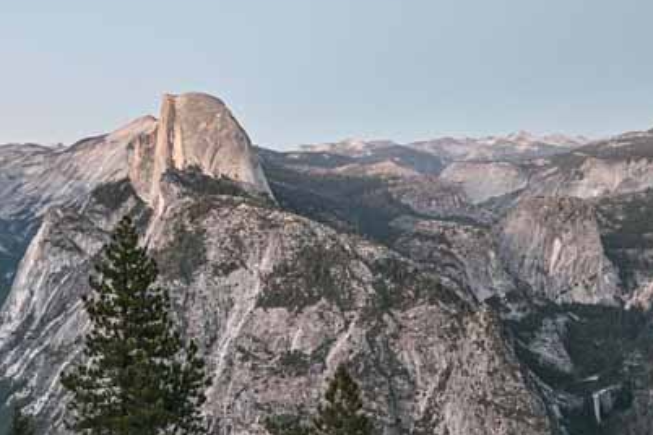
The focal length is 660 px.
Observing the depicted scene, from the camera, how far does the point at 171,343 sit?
37378mm

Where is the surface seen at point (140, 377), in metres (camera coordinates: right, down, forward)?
(-10.41, 8.95, 35.09)

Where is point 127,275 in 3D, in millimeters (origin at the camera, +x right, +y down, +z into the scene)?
(-11725, 3453, 36936)

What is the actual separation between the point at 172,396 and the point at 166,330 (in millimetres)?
3947

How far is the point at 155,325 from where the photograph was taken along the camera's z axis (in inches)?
1454

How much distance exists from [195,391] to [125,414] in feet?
17.8

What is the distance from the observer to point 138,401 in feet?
115

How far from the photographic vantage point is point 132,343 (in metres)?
35.6

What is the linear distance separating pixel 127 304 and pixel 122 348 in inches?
98.2

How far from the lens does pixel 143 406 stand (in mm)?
34943

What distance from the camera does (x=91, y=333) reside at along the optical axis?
35.8 meters

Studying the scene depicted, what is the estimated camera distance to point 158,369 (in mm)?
36243

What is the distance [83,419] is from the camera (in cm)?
3503

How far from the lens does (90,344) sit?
3542 cm

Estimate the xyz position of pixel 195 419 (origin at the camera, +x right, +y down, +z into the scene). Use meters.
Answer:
(-8.40, 12.85, 40.39)
